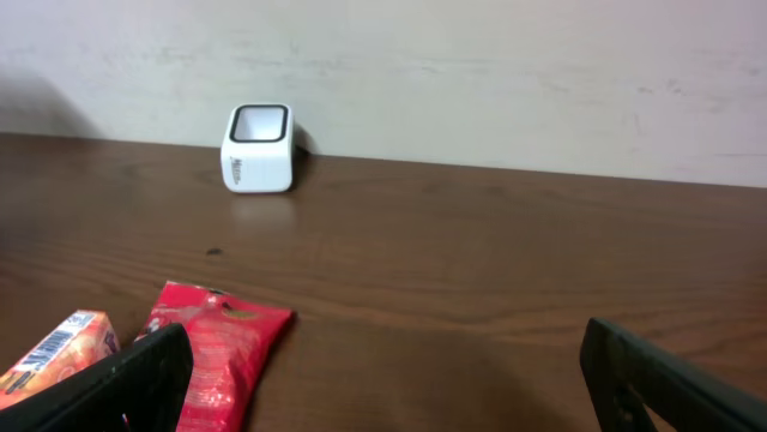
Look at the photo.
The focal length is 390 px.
**Question:** Tell the distance of the fingers tips to the white barcode scanner at (257, 148).
**Answer:** 42.8 cm.

**Question:** Is the red packet at (233, 328) beyond where the jaws end up after a 20 cm advance along their pointing direction? Answer yes or no.
**Answer:** No.

**Question:** How far do I need to slide sideways to line up with the red packet at (233, 328)?
**Answer:** Left 10.3 cm.

